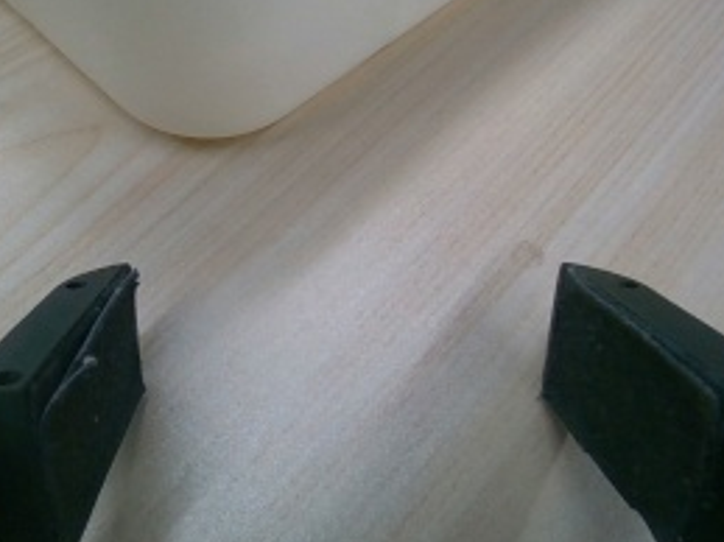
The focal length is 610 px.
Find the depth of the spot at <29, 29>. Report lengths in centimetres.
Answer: 13.9
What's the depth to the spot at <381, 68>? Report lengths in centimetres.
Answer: 14.5
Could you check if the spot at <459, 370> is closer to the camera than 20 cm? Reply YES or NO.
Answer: YES.
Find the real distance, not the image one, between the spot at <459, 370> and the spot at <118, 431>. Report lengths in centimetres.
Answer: 5.9
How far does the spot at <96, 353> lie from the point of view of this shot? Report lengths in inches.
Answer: 2.8
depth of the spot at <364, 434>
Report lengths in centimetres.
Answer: 10.2
